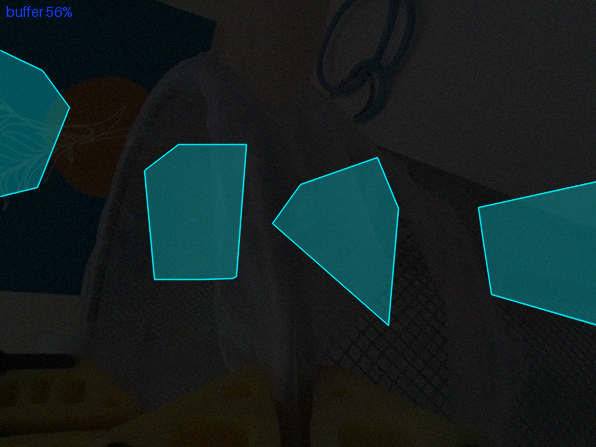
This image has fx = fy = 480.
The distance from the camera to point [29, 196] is 60 cm.
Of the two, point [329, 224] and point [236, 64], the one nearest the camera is point [329, 224].
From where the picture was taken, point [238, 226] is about 10 cm away.
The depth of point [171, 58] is 64 cm.
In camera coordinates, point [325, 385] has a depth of 8 cm.
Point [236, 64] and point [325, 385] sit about 66 cm from each other.
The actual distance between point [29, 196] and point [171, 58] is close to 26 cm.
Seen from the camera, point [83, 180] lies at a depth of 62 cm.
